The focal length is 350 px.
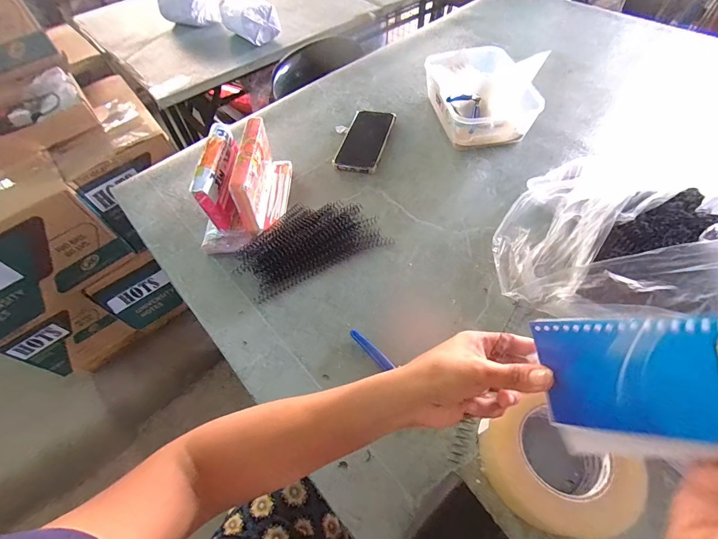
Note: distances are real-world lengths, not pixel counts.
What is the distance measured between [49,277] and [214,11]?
122.9 cm

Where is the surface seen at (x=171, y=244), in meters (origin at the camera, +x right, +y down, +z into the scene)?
(-0.309, -0.042, 0.574)

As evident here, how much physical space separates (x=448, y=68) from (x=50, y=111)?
1375mm

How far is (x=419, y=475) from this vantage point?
362 mm

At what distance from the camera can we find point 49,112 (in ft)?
3.890

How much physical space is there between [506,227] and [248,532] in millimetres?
527

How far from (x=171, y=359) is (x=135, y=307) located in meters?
0.291

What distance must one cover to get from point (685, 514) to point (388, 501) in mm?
234

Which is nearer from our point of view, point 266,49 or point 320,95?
point 320,95

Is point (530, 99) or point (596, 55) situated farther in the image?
point (596, 55)

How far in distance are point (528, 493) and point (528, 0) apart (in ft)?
4.270

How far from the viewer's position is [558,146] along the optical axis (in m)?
0.640

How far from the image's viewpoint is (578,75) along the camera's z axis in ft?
2.497

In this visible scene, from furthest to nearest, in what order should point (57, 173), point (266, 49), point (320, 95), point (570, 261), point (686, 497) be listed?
point (266, 49) > point (57, 173) > point (320, 95) > point (570, 261) > point (686, 497)

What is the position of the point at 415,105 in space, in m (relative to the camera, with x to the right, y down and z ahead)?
(0.121, -0.352, 0.748)

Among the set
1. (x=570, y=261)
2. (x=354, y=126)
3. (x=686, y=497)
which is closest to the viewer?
(x=686, y=497)

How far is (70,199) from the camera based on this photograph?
97.3 centimetres

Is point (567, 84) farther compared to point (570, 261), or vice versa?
point (567, 84)

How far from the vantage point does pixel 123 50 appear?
59.45 inches

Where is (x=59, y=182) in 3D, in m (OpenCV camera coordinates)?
(-0.881, -0.254, 1.022)

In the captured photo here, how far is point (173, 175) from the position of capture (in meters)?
0.695

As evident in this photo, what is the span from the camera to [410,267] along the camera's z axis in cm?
50.4

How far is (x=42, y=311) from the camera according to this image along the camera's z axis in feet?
3.612
